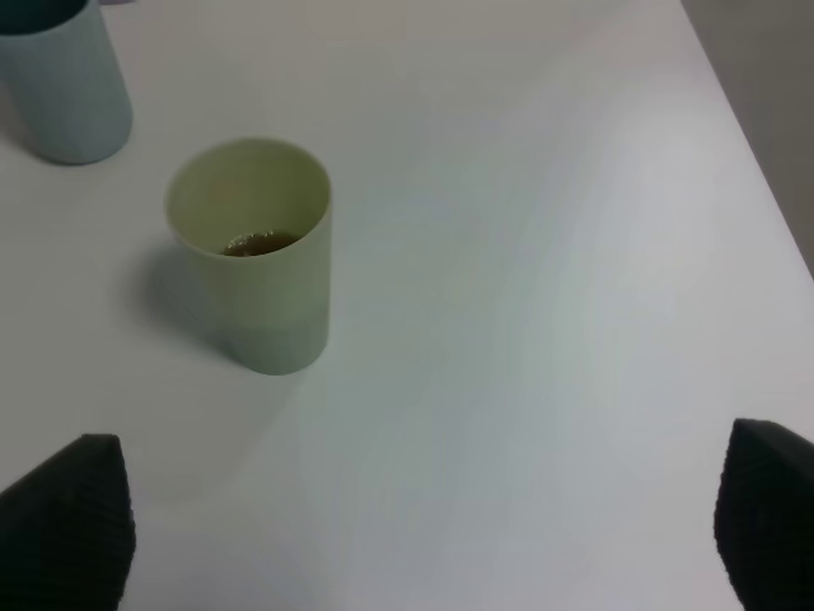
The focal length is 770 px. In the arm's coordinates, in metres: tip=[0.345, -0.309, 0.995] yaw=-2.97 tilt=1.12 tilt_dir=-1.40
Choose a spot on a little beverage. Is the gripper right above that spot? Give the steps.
Little beverage: at (260, 241)
Spot straight below the gripper: below the picture
Offset right in the picture ≈ -0.066 m
Offset up in the picture ≈ 0.217 m
Picture right, in the arm's axes = (cos(yaw), sin(yaw)) = (cos(-2.97), sin(-2.97)) = (-0.985, -0.171)
Picture up, in the arm's axes = (-sin(yaw), cos(yaw)) = (0.171, -0.985)
Move = offset right · picture right + offset up · picture up = -0.066 · (-0.985, -0.171) + 0.217 · (0.171, -0.985) = (0.102, -0.202) m
Goal = tip + move = (0.345, -0.309) + (0.102, -0.202) = (0.447, -0.511) m
Distance to move = √(0.102² + (-0.202)²) = 0.226 m
Lined up (within 0.02 m)? 0.226 ≥ 0.02, so no
